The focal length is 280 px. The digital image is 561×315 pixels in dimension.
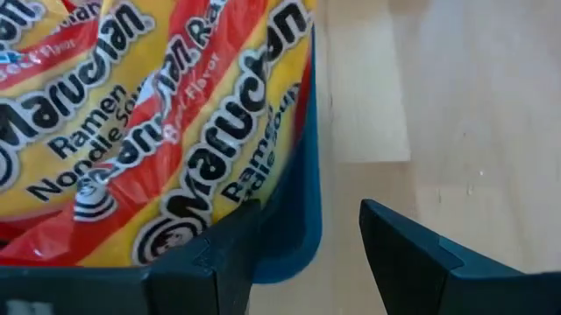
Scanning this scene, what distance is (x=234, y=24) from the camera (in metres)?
0.087

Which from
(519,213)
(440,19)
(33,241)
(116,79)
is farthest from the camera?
(440,19)

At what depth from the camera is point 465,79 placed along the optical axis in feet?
0.601

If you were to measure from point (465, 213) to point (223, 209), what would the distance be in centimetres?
13.6

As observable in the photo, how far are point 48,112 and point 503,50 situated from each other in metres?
0.252

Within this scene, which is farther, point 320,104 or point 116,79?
point 320,104

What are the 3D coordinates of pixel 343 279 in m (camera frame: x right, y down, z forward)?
(0.032, 0.064, 0.152)

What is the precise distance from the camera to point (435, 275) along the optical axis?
0.202 feet

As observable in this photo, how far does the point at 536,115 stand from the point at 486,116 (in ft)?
0.089

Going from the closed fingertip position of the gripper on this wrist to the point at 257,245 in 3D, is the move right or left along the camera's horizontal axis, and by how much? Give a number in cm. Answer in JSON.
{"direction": "left", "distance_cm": 1.9}

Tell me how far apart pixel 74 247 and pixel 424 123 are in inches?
7.21

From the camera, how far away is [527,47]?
0.607 feet

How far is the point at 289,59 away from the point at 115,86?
0.065 metres

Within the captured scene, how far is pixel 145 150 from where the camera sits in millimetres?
83

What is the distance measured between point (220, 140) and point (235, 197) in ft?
0.065

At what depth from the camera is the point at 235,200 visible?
93 mm

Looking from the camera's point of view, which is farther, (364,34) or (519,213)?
(364,34)

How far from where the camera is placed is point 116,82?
104mm

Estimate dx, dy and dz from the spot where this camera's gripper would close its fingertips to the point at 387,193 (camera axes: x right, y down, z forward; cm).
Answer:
(5.1, 0.0, 5.5)

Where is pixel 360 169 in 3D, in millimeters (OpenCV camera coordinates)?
(47, 5, 172)

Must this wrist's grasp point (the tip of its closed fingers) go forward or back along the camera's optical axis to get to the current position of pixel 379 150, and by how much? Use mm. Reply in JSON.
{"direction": "forward", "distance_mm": 65}

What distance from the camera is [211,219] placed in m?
0.089

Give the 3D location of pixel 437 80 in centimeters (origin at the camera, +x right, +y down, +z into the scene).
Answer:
(10.2, -5.3, 18.6)

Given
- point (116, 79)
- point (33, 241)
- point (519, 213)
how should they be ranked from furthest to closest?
1. point (519, 213)
2. point (116, 79)
3. point (33, 241)

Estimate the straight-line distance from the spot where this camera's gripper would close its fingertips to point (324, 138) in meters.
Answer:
0.082

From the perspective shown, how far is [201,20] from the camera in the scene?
91 millimetres

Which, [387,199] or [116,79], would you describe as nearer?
[116,79]
